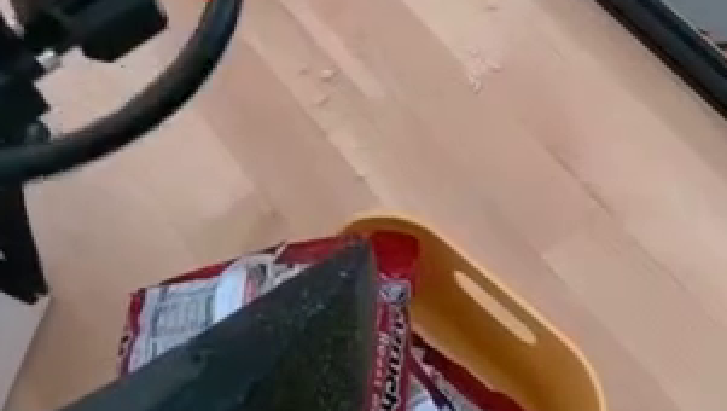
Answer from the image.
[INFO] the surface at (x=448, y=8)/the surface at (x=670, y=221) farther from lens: The surface at (x=448, y=8).
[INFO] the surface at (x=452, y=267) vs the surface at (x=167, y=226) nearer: The surface at (x=452, y=267).
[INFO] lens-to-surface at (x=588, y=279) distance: 408 millimetres.
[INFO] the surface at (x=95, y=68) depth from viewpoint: 492 millimetres.
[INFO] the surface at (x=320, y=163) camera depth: 453 millimetres.
